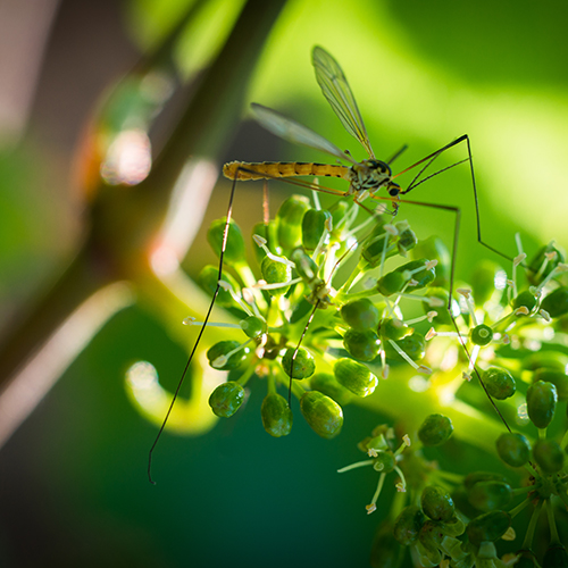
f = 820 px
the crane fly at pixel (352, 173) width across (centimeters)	3
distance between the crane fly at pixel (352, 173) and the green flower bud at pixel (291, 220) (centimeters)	1
